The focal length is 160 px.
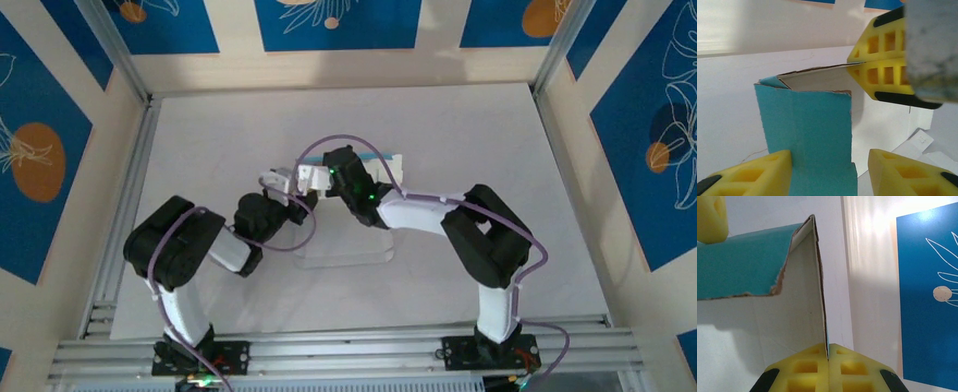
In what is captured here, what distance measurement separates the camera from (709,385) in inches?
5.83

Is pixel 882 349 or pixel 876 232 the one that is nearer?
pixel 876 232

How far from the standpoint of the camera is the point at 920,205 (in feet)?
1.177

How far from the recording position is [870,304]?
1.460 ft

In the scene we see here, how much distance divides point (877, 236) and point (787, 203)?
0.255m

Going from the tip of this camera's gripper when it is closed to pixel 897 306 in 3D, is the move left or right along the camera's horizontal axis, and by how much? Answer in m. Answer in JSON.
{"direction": "right", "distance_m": 0.180}

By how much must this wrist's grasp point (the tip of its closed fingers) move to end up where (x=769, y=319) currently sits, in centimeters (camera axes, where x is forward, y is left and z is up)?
(4.5, 5.2, 1.1)

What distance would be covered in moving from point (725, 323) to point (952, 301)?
1.405 feet

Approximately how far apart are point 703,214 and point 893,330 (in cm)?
44.4

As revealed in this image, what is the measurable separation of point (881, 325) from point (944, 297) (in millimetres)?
158

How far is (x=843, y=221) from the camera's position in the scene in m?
0.433

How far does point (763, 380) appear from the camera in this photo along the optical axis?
5.6 cm

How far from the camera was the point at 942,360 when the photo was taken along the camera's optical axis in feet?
1.233

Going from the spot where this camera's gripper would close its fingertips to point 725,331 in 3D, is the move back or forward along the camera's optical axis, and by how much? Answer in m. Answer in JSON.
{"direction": "forward", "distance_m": 0.067}

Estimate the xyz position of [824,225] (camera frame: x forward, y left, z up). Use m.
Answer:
(0.341, 0.004, 0.146)

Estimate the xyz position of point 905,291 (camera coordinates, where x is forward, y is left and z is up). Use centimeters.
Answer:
(39.7, -19.6, 0.6)

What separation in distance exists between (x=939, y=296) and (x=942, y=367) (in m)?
0.171

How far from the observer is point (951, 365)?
36.9 centimetres

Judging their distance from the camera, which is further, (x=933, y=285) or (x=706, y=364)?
(x=933, y=285)

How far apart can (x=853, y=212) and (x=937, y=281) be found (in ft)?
0.894

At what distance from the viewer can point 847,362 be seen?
7.1cm

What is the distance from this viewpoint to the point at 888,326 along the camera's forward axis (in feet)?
1.405

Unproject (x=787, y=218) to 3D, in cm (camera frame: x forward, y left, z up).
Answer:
(24.5, 5.9, 11.6)

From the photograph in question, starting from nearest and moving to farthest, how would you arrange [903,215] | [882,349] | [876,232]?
[903,215] → [876,232] → [882,349]

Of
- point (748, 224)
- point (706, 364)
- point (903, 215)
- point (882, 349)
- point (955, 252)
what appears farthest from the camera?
point (882, 349)

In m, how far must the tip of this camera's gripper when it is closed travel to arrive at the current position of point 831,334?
0.267

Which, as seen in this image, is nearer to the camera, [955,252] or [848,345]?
[955,252]
